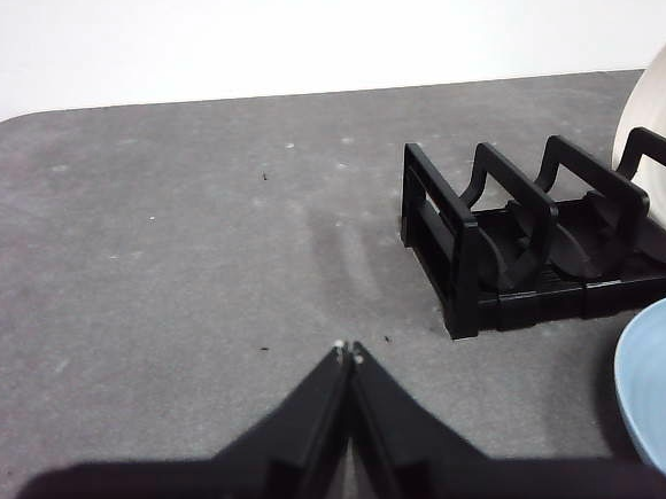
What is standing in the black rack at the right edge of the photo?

A white, plate-like object is standing in the rack.

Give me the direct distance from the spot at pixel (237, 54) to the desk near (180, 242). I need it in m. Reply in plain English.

Around 0.405 metres, point to point.

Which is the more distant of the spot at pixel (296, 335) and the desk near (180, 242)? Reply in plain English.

My answer is the desk near (180, 242).

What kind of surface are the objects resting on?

They are on a flat, dark grey surface with small specks and light marks.

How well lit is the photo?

Brightly and evenly lit

